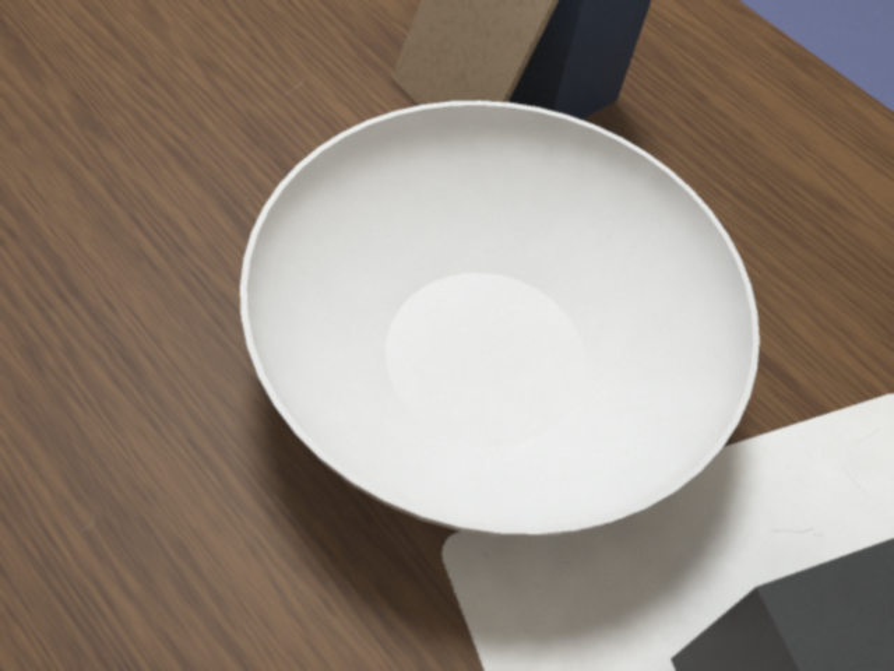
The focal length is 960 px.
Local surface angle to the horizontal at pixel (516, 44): 69 degrees
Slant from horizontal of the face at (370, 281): 32 degrees
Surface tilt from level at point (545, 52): 90 degrees
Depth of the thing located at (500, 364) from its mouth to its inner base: 52mm
